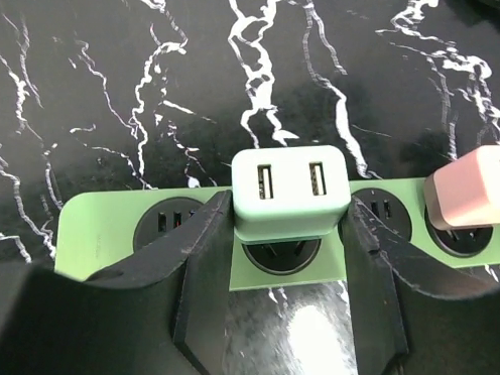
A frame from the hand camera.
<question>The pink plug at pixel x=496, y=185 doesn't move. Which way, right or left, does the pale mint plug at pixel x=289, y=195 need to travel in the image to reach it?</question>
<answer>Right.</answer>
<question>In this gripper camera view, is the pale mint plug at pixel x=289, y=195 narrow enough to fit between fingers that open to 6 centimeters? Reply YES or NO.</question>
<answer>YES.</answer>
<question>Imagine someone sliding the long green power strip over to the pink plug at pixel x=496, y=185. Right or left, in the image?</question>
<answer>Right.</answer>
